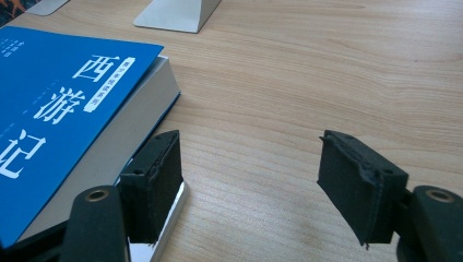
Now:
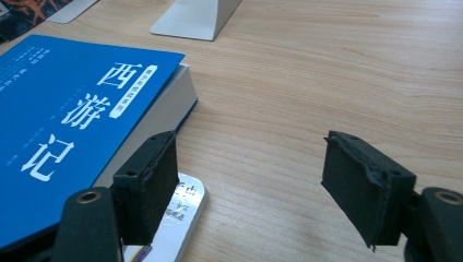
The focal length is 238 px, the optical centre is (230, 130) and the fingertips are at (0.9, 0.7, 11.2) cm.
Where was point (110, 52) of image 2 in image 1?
[87, 44]
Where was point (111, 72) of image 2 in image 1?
[88, 65]
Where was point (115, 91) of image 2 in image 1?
[90, 84]
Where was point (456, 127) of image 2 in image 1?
[438, 118]
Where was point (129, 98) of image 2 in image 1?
[105, 92]
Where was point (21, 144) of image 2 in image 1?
out of view
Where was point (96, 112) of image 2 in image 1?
[70, 107]
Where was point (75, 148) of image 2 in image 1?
[46, 144]
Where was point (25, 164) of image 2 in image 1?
out of view
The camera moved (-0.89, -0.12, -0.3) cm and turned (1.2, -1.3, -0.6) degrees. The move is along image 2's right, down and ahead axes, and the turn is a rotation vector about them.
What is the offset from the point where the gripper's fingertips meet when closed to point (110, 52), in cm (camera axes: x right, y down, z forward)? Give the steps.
Match in image 1: (87, 44)
Lens distortion: small, but the parallax is too slight for a reliable depth
Estimated depth ~ 17.7 cm
Right of the camera = (x - centre x) * depth / focal length = (110 - 230) * 17.7 / 238 = -8.9 cm
Down from the camera = (y - centre y) * depth / focal length = (52 - 130) * 17.7 / 238 = -5.8 cm
Offset = (right, down, depth) - fingertips = (-8.9, -5.8, 17.7) - (0.9, 0.7, 11.2) = (-9.8, -6.5, 6.5) cm
Would the fingertips close on that exact spot? no
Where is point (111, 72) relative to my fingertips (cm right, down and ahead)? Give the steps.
Match in image 1: (88, 65)
Lens distortion: small, but the parallax is too slight for a reliable depth
Estimated depth ~ 16.2 cm
Right of the camera = (x - centre x) * depth / focal length = (111 - 230) * 16.2 / 238 = -8.1 cm
Down from the camera = (y - centre y) * depth / focal length = (72 - 130) * 16.2 / 238 = -3.9 cm
Offset = (right, down, depth) - fingertips = (-8.1, -3.9, 16.2) - (0.9, 0.7, 11.2) = (-9.0, -4.6, 5.0) cm
Would the fingertips close on that exact spot? no
